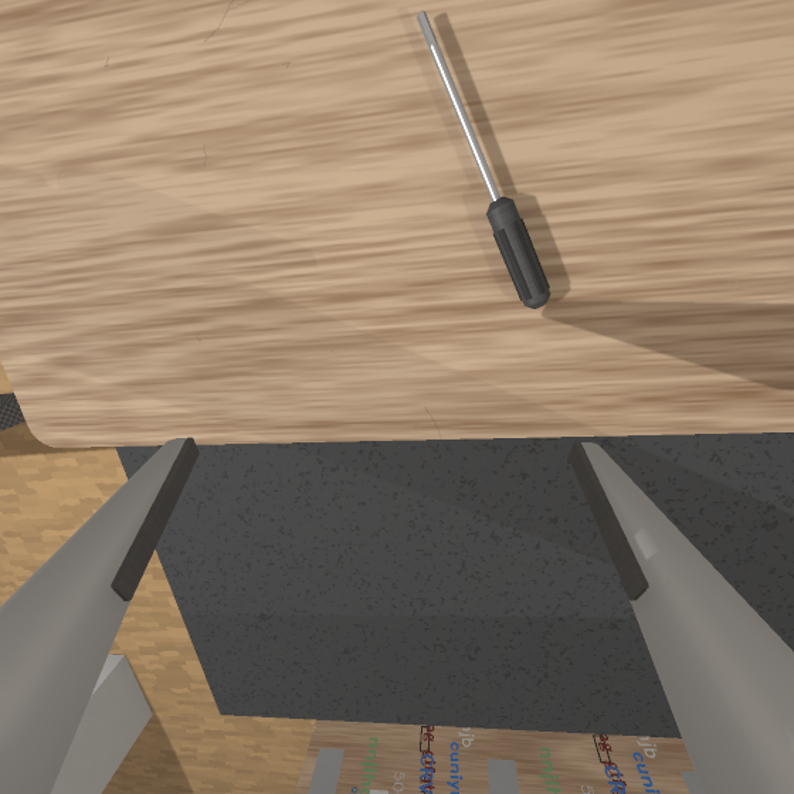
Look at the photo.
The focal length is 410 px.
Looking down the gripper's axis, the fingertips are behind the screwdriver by 8.7 centimetres.
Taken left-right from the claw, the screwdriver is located 4.1 centimetres right.
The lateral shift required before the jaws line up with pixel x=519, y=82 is 4.7 centimetres right.
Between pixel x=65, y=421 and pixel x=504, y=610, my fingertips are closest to pixel x=504, y=610.
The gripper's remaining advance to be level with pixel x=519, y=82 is 11.1 centimetres.
